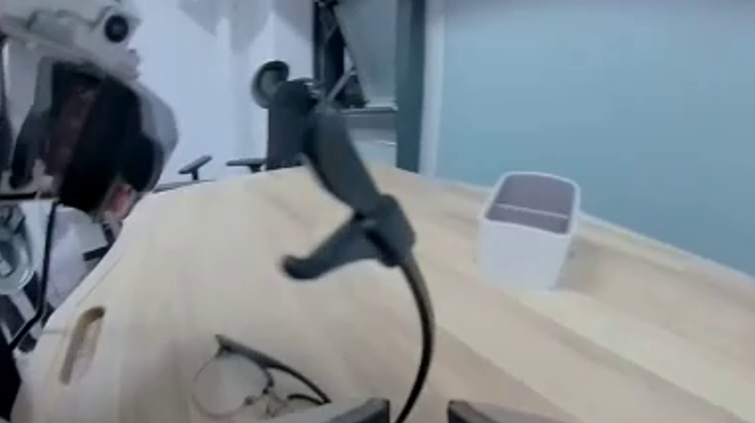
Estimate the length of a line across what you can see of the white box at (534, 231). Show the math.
Actual size ≈ 8.4 cm
Edges: (482, 223), (569, 237)
Size in pixels = √((569 - 482)² + (237 - 223)²) = 88 px
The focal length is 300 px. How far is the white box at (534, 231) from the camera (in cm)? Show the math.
Distance = focal length · actual size / size in pixels = 300 · 8.4 / 88 = 28.6 cm
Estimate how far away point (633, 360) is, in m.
0.195
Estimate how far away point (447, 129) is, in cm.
122.8
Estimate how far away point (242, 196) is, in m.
0.623
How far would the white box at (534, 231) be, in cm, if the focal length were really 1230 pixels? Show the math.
Distance = focal length · actual size / size in pixels = 1230 · 8.4 / 88 = 117.4 cm
